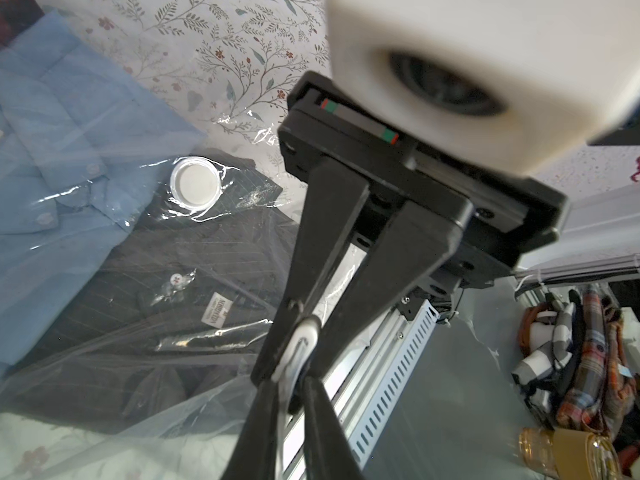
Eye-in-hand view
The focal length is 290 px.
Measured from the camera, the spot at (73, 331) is 9.3 inches away.
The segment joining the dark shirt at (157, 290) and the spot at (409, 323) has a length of 14.8 inches.
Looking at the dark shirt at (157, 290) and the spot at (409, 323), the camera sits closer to the dark shirt at (157, 290).
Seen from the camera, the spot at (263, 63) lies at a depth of 17.1 inches.
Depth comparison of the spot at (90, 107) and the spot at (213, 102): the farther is the spot at (213, 102).
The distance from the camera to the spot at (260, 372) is 4.0 inches.
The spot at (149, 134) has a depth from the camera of 12.2 inches.
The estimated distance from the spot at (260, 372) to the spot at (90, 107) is 13.2 inches.
